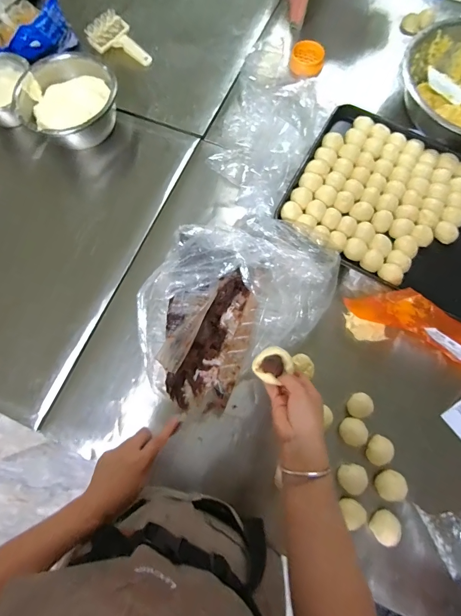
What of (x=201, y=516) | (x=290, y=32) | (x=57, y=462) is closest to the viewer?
(x=201, y=516)

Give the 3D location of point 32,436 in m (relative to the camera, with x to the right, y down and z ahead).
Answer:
(-0.887, 0.573, 1.450)

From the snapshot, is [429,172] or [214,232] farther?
[429,172]

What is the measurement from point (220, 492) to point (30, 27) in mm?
1326

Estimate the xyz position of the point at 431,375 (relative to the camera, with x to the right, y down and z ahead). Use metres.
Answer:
(0.439, 0.146, 0.710)

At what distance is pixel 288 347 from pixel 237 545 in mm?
371

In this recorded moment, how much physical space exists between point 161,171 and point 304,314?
0.526 metres

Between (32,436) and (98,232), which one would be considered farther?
(32,436)

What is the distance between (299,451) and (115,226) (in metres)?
0.668

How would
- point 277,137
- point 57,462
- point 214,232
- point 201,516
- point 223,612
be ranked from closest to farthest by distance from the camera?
point 223,612, point 201,516, point 214,232, point 277,137, point 57,462

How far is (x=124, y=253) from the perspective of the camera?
78.9cm

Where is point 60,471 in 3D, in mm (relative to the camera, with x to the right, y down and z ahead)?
(-729, 702, 1394)

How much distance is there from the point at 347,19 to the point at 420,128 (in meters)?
0.733

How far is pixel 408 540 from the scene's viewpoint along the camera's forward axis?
0.642 metres

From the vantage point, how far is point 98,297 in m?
0.765

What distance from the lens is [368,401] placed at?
64.8 centimetres

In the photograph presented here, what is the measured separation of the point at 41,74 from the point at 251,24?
0.643 meters

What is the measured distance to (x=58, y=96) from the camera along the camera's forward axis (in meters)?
0.874

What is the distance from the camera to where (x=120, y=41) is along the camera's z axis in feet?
3.169

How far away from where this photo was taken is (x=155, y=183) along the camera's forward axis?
0.849m

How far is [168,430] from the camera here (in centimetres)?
53.1

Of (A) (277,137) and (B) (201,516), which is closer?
(B) (201,516)

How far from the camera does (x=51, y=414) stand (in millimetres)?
689
